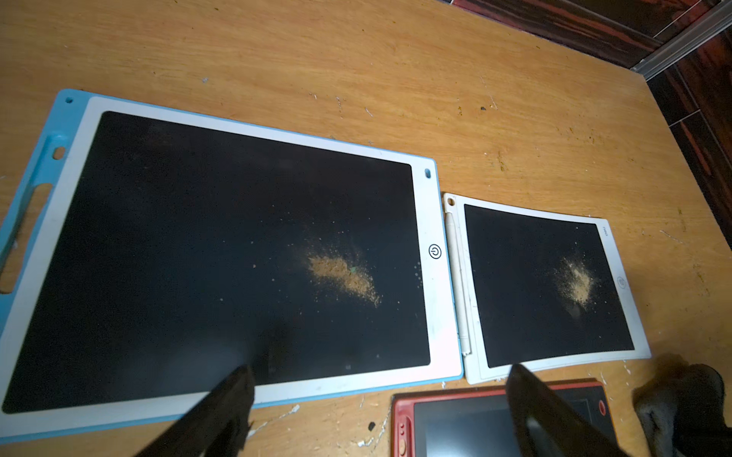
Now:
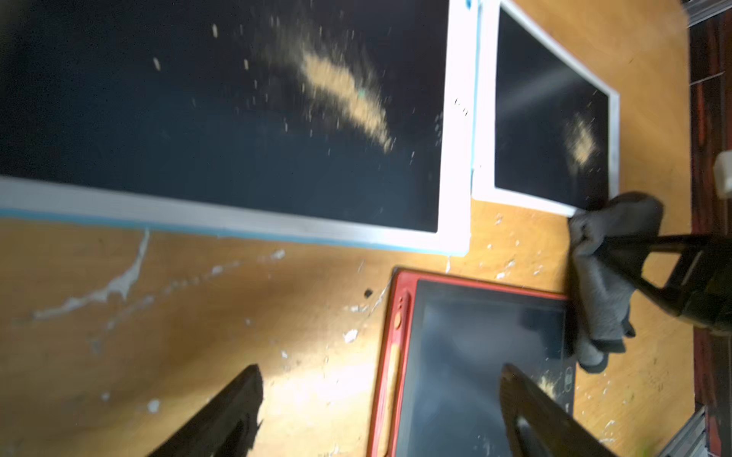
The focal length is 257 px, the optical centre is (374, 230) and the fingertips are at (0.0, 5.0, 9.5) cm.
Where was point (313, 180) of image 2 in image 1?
[321, 347]
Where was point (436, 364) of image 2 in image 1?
out of view
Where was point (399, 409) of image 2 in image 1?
out of view
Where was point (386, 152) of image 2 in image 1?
[377, 308]
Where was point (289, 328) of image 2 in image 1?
out of view
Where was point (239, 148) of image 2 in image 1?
[269, 339]
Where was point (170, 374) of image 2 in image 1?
out of view
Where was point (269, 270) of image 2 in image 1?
[288, 423]
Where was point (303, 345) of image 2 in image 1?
out of view
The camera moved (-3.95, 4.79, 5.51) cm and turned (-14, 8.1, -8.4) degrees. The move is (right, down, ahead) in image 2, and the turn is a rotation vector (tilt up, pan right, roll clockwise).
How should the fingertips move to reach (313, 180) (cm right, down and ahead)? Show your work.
In image 1: (321, 347)
Lens distortion: small, but non-square pixels can throw off triangulation
Depth ≈ 13.1 cm
Right of the camera = (x - centre x) × depth / focal length = (313 - 374) × 13.1 / 257 = -3.1 cm
Down from the camera = (y - centre y) × depth / focal length = (180 - 230) × 13.1 / 257 = -2.5 cm
Offset = (right, down, depth) - fingertips = (-3.1, -2.5, 13.1) - (0.0, 5.0, 9.5) = (-3.1, -7.5, 3.6) cm
Between the fingers? no
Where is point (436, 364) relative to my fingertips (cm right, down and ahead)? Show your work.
In image 1: out of view, so can't triangulate
Depth ≈ 17.0 cm
Right of the camera ≈ 4.1 cm
Down from the camera ≈ 8.3 cm
Offset = (right, down, depth) - fingertips = (4.1, 8.3, 17.0) - (0.0, 5.0, 9.5) = (4.1, 3.3, 7.5) cm
Between the fingers? no
